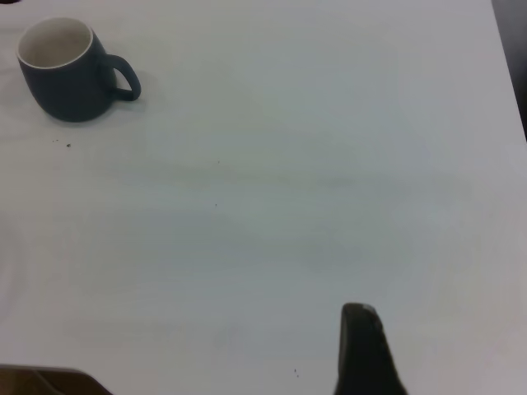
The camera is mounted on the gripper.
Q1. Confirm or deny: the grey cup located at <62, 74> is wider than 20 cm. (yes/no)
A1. No.

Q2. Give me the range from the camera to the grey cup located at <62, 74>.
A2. About 52.1 cm.

